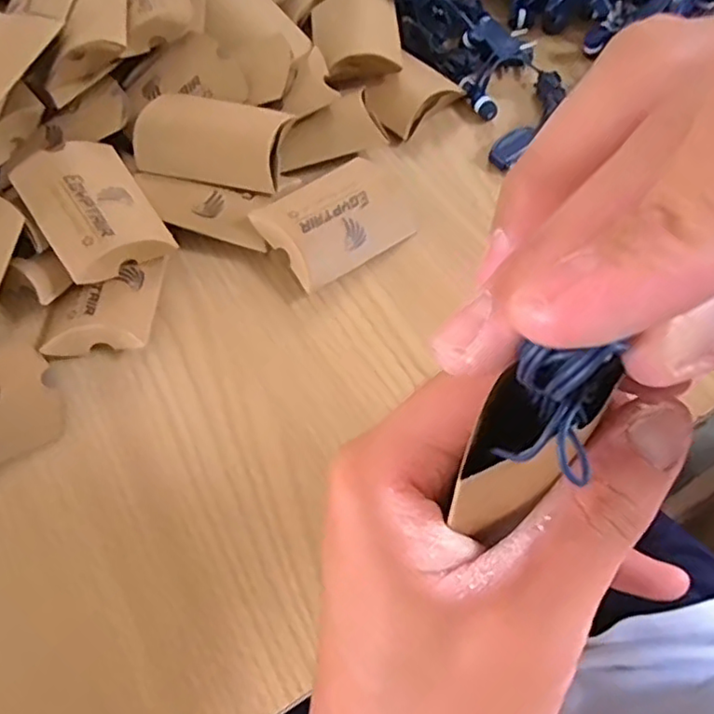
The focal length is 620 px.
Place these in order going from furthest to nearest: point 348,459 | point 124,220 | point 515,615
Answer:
point 124,220 > point 348,459 > point 515,615

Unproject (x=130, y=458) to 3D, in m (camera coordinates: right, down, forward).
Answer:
(-0.110, 0.049, 0.301)

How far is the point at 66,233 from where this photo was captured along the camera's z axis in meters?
0.319

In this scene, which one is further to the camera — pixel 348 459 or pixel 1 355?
pixel 1 355

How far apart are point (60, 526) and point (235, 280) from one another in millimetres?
151

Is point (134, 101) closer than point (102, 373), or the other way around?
point (102, 373)

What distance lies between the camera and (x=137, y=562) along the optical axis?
0.916ft

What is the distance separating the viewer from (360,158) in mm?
369

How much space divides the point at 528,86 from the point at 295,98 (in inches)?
6.23

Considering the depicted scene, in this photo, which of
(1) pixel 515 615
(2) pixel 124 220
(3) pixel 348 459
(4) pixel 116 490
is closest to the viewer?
(1) pixel 515 615

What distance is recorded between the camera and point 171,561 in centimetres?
27.9

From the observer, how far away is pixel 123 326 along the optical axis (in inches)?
12.30

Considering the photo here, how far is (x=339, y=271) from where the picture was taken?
1.111ft

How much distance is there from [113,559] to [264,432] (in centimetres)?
8.8

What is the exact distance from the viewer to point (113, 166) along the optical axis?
35.0cm

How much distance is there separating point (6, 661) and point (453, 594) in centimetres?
22.5

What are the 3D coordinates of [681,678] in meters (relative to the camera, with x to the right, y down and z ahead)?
(0.207, 0.205, 0.396)

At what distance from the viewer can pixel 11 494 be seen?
290mm

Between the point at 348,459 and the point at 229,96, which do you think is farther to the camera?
the point at 229,96

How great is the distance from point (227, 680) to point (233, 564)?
0.152 ft

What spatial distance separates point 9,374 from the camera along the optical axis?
1.009 ft

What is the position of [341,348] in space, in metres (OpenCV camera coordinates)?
(-0.008, -0.005, 0.328)

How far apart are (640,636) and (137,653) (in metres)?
0.330
